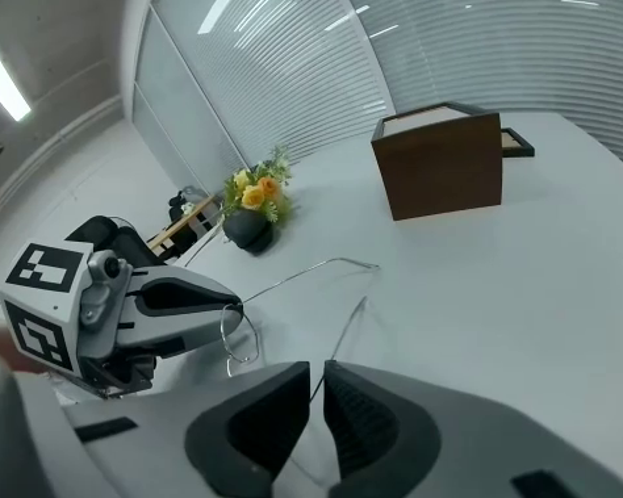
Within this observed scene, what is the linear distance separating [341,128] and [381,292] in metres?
0.883

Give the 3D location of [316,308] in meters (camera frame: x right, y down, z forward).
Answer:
(0.004, 0.056, 0.184)

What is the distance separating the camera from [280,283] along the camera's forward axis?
239 millimetres

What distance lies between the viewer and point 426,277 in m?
0.153

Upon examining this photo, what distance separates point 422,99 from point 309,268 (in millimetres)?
756

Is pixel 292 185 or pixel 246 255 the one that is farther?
pixel 292 185

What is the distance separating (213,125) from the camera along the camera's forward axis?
1.313 m

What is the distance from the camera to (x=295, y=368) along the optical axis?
98 mm

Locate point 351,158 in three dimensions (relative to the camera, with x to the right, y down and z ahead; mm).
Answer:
(114, -264, 549)

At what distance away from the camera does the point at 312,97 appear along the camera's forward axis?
79.4cm

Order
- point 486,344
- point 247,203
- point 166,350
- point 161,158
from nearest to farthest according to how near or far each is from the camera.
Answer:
point 486,344
point 166,350
point 247,203
point 161,158

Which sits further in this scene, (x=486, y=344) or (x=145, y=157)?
(x=145, y=157)

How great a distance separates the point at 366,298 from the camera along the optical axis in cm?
16.6

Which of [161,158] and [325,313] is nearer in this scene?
[325,313]

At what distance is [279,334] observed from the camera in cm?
17.8

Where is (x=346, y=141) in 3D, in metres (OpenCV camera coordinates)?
(0.154, -0.487, 0.840)

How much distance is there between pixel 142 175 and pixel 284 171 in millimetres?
3343

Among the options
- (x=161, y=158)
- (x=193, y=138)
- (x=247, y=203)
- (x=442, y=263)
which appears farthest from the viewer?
(x=161, y=158)

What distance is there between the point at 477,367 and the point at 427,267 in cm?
9.2

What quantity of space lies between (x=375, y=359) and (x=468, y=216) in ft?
0.585

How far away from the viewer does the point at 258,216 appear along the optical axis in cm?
32.0

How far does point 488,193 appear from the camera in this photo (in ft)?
0.548

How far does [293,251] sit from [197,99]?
1672 millimetres
